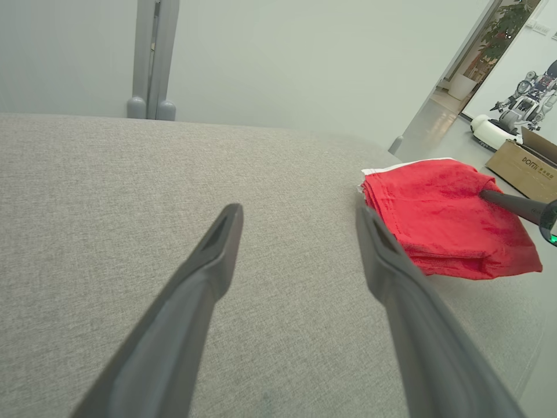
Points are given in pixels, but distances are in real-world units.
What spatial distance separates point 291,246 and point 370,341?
0.349 feet

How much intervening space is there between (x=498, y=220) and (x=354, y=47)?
0.708 metres

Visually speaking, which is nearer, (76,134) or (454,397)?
(454,397)

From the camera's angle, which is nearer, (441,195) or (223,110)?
(441,195)

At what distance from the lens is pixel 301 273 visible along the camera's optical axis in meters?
0.257

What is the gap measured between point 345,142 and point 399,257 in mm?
519

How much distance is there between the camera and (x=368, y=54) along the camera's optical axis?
0.850 metres

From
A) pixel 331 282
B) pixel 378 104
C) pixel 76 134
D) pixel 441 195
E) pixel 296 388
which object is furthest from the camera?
pixel 378 104

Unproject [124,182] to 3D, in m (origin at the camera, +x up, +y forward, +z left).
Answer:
(0.024, 0.263, 0.141)

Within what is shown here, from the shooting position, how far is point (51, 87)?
1.856 ft

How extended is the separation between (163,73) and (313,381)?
27.07 inches

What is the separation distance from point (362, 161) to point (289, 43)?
0.430 m

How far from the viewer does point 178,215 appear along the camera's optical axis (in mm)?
256

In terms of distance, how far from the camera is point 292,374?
194 millimetres

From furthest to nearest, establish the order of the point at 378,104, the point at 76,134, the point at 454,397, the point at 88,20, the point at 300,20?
1. the point at 378,104
2. the point at 300,20
3. the point at 88,20
4. the point at 76,134
5. the point at 454,397

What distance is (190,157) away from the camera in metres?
0.329

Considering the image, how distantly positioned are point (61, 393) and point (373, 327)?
220 mm

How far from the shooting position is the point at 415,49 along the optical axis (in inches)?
35.95

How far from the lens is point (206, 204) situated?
277 mm

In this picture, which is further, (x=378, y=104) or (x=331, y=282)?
(x=378, y=104)

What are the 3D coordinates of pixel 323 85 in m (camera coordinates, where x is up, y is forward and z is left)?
(0.386, 0.865, -0.141)

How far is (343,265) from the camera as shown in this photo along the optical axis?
28.4cm

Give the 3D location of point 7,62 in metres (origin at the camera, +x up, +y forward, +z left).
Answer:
(0.267, 0.502, 0.498)
